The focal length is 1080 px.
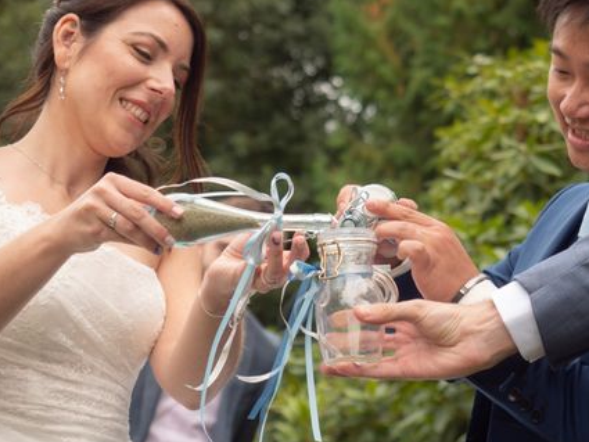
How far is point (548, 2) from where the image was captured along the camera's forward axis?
8.17 feet

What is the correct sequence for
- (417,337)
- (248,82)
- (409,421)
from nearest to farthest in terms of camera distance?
(417,337), (409,421), (248,82)

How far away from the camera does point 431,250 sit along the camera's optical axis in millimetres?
2154

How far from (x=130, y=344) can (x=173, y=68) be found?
775mm

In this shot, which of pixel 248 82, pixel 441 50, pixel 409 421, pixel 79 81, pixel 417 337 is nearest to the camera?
pixel 417 337

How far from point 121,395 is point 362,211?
1.08m

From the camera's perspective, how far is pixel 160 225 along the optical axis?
2.28 meters

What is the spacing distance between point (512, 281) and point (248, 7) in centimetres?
1492

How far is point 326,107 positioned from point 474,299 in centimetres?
1588

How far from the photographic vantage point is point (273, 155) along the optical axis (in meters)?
17.3

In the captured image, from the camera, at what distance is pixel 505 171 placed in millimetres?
4556

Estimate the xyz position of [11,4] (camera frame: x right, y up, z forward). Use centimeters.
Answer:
(-372, 285, 1440)

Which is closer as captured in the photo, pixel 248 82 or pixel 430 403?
pixel 430 403

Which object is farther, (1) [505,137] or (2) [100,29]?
(1) [505,137]

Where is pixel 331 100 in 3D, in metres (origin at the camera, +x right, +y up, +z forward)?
(0.62, 1.98, 17.70)

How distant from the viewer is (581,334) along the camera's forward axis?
201 cm

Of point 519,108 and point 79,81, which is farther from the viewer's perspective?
point 519,108

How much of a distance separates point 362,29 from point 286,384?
257 inches

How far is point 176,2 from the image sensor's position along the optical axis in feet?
10.1

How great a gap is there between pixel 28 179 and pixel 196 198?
0.85 m

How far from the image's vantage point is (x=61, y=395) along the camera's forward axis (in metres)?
2.85

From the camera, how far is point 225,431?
205 inches

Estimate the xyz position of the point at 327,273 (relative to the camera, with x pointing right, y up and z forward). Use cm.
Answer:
(7, -11, 222)
